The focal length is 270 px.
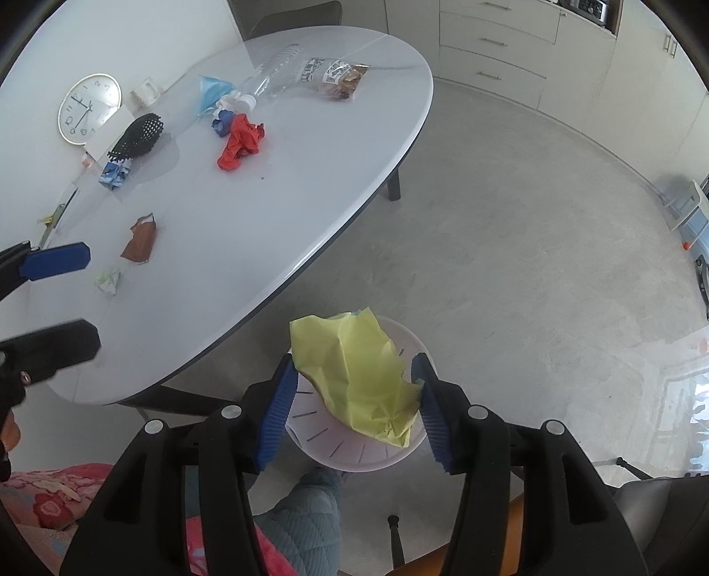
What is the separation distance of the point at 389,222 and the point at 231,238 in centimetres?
94.9

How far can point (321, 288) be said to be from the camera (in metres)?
1.058

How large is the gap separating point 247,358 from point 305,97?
921 millimetres

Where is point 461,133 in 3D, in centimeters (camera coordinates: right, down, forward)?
(62.7, -92.3, 130.2)

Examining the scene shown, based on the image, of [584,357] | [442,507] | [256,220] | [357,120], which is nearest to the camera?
[256,220]

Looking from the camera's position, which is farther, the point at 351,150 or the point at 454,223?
the point at 454,223

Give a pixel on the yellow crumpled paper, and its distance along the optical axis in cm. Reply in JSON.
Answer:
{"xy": [354, 377], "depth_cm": 10.3}

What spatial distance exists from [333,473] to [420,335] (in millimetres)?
564

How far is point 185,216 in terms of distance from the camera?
0.279m

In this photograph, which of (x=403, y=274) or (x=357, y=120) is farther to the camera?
(x=403, y=274)

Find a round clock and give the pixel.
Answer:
[88, 109]

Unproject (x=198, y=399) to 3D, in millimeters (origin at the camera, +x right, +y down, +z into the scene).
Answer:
(-419, 290, 611)

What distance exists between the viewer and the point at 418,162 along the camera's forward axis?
1.244 meters

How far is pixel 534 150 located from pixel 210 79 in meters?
1.658

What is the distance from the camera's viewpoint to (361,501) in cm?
74.3

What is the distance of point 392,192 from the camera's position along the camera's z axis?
1134mm

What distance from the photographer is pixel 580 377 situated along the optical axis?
30.28 inches

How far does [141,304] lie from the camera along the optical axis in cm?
24.3

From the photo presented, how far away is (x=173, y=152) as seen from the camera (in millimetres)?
356
